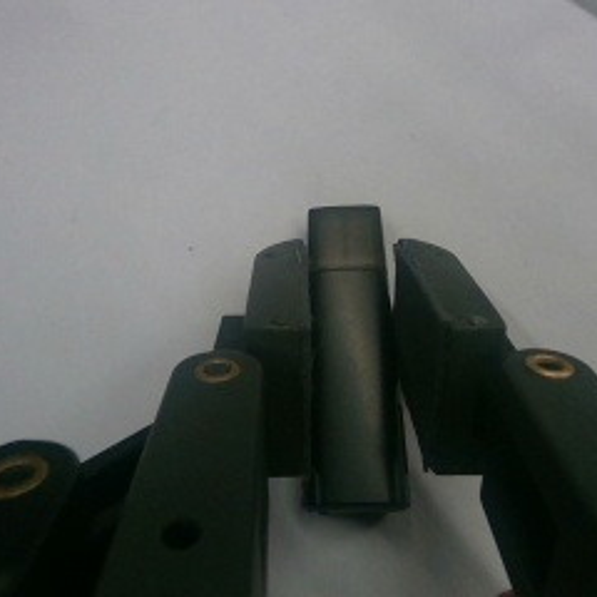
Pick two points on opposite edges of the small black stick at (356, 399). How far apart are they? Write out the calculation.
Physical span: about 5.5 cm
Endpoints: (356, 207), (356, 513)
Apparent span = 513 - 207 = 306 px
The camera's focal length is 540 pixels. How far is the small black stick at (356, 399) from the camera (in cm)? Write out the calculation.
Distance = focal length * physical span / apparent span = 540 * 5.5 / 306 = 9.7 cm
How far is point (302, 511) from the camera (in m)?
0.09
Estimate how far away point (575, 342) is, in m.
0.11
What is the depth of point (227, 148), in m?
0.13
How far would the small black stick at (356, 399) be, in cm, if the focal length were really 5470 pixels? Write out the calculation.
Distance = focal length * physical span / apparent span = 5470 * 5.5 / 306 = 98.3 cm
